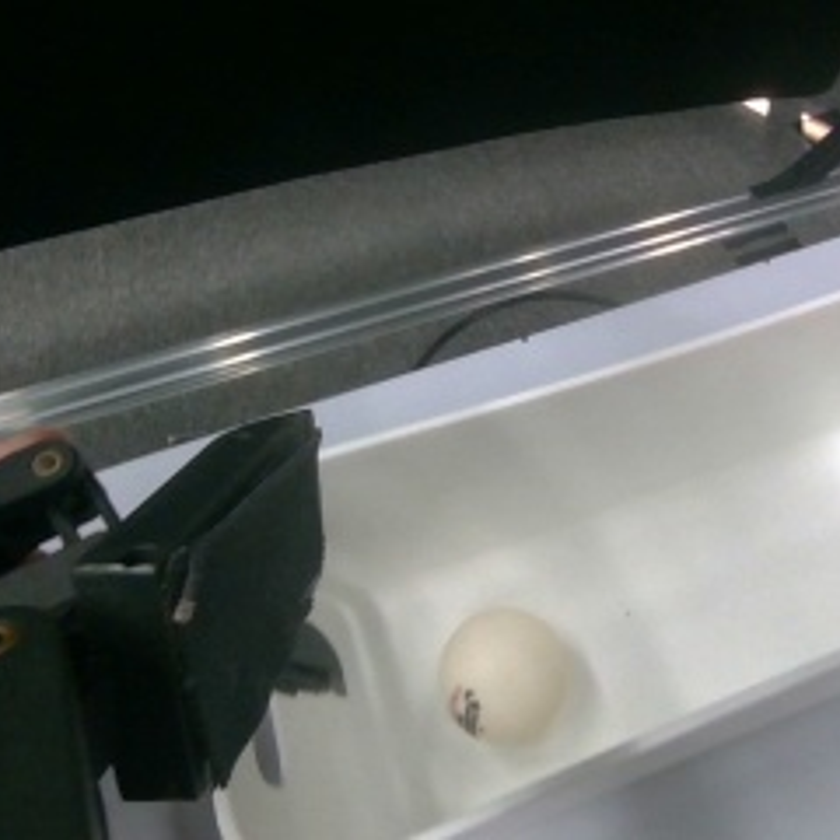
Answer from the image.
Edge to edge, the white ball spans 1.7 inches.
